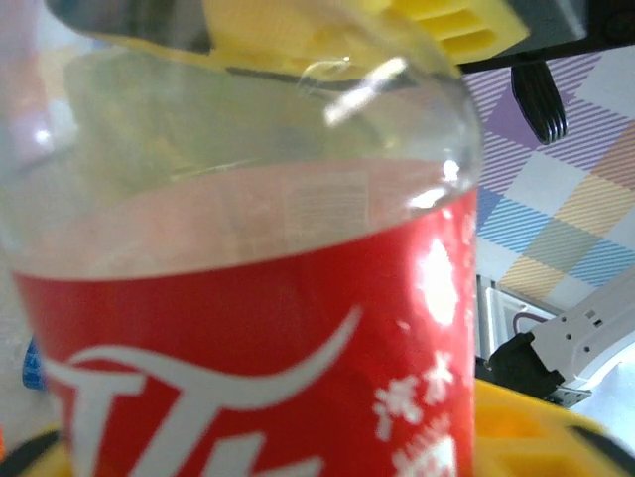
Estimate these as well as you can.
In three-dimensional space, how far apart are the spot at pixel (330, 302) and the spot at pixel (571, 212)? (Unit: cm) 71.4 cm
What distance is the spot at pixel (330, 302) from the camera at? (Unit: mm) 57 mm
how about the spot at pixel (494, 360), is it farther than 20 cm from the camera yep
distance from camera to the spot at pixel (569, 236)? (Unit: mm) 654 mm
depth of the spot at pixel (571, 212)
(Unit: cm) 63.0 cm
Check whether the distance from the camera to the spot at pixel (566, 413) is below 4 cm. nope
